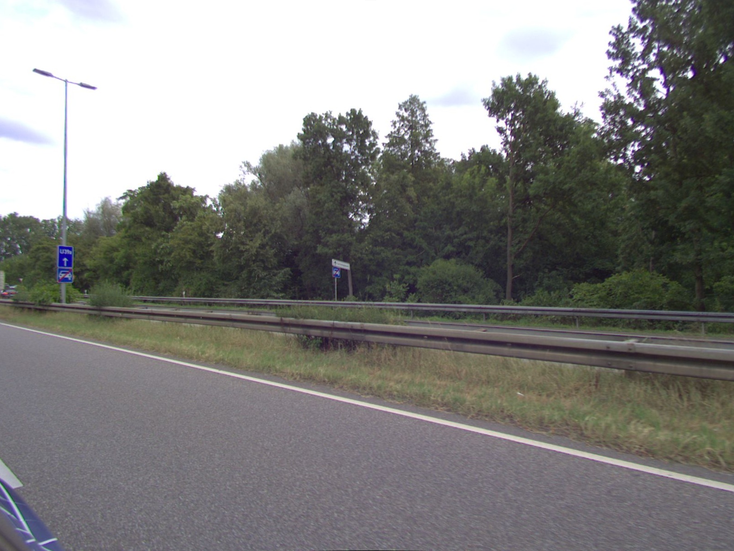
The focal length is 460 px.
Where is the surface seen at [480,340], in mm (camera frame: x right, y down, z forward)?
(1542, 852, 6211)

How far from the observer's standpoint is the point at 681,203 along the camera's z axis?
48.9ft

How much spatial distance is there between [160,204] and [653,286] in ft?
163

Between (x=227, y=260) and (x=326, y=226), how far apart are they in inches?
432

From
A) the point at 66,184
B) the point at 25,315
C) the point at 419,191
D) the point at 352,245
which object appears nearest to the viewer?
the point at 66,184

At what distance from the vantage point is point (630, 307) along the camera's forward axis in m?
20.2

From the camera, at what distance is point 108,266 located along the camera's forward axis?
6012cm

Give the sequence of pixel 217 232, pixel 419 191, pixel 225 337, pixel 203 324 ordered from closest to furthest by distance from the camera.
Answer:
pixel 225 337 < pixel 203 324 < pixel 217 232 < pixel 419 191

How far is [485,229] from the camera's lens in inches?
1568

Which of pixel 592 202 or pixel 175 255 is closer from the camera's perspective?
pixel 592 202

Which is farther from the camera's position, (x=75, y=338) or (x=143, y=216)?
(x=143, y=216)

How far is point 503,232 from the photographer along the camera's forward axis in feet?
118

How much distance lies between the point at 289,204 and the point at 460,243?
16024mm

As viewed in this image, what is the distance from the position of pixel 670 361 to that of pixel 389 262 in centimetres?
3216

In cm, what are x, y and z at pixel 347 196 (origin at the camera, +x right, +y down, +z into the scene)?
(-150, -594, 3551)

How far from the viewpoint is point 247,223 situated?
37629mm

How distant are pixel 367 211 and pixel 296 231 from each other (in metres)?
7.09

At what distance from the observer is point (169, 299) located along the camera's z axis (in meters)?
40.4

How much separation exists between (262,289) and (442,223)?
618 inches

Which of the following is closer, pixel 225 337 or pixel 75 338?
pixel 225 337

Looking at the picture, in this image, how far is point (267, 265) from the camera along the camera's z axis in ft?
124

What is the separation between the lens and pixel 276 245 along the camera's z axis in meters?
38.6

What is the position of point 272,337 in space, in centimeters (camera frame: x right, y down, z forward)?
(-197, 126, 961)
